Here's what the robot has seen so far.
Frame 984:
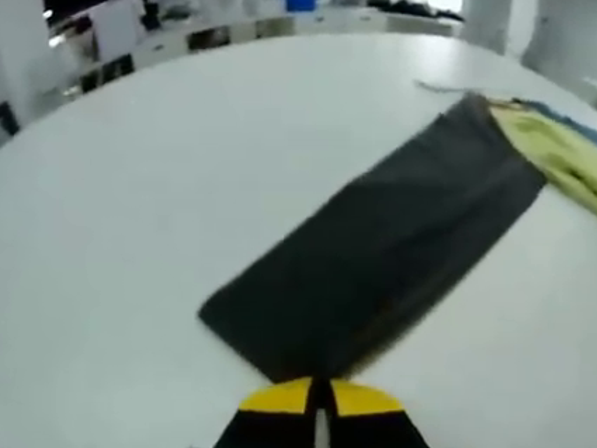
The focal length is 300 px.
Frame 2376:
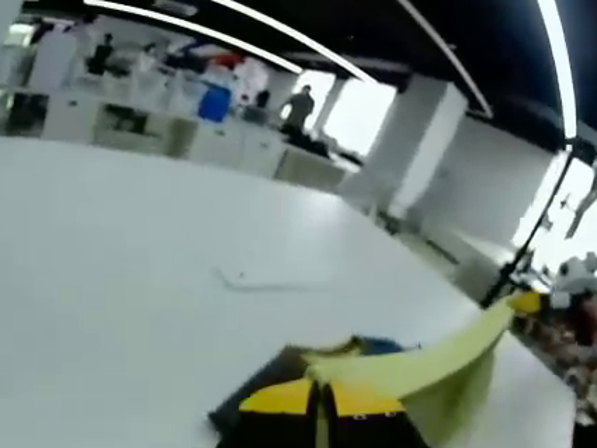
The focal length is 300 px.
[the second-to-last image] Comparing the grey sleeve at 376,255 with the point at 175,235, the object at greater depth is the point at 175,235.
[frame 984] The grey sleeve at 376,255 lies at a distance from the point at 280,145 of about 15.7 centimetres.
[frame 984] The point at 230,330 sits 14.5 centimetres from the camera.
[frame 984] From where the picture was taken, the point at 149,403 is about 11.7 centimetres away.
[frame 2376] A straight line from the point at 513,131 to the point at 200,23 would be 622.4 centimetres long.
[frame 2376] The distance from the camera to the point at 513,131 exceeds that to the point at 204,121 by 172.1 centimetres.
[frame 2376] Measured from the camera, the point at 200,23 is 495.5 centimetres away.
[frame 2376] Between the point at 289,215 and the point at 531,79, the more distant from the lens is the point at 531,79.
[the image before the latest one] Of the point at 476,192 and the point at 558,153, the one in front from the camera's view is the point at 476,192.
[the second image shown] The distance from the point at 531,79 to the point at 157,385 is 411.5 centimetres.
